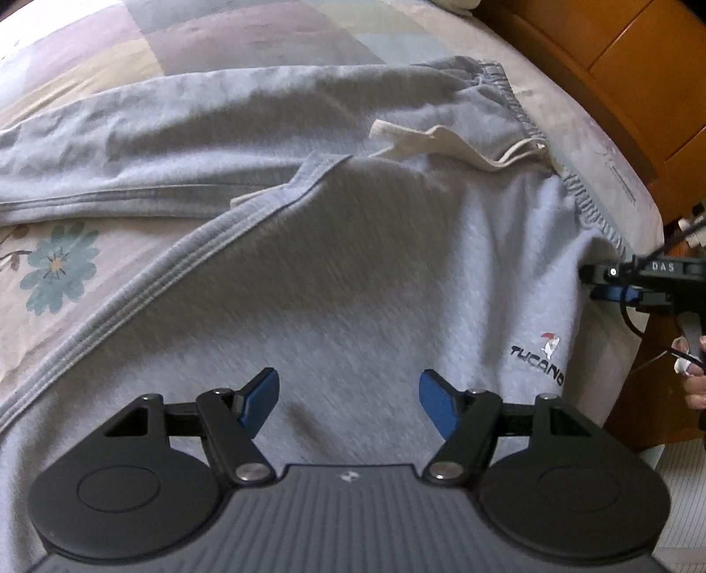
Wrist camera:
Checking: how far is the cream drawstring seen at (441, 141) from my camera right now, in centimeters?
22.4 cm from the camera.
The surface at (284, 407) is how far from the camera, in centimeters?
15.8 cm from the camera.
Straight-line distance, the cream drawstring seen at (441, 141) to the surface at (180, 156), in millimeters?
Approximately 189 mm.
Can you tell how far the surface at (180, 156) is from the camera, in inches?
I'd estimate 7.4 in.
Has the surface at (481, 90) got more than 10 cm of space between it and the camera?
yes
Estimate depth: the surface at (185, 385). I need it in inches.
Approximately 5.8 in.
